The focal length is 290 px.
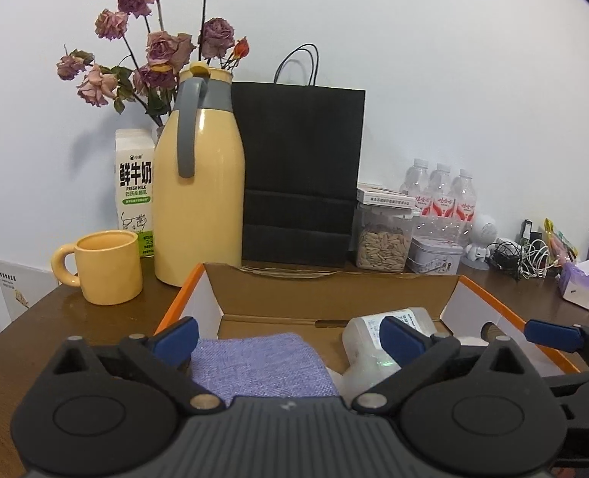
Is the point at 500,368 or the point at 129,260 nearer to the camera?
the point at 500,368

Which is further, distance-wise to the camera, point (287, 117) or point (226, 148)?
point (287, 117)

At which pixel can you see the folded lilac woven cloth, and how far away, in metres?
[261,361], 0.202 metres

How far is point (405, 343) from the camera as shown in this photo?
10.9 centimetres

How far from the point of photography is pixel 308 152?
480mm

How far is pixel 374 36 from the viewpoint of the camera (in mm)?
506

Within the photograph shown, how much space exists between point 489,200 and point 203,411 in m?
0.786

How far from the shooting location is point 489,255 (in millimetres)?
611

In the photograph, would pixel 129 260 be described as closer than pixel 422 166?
Yes

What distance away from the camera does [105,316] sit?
0.282 metres

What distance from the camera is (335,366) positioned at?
0.842 ft

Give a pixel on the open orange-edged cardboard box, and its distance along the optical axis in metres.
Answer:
[329,294], 0.319 metres

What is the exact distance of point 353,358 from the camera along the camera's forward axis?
9.37 inches

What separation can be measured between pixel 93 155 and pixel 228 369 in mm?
665

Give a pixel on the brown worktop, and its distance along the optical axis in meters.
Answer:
[81,325], 0.253 meters

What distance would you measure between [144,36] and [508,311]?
2.802 feet

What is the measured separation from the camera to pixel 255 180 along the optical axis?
496mm

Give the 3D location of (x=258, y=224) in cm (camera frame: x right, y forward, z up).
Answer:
(-6.5, 50.7, 2.6)

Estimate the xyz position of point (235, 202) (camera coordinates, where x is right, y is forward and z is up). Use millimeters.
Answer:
(-83, 394, 52)

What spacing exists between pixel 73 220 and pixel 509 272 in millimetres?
1156
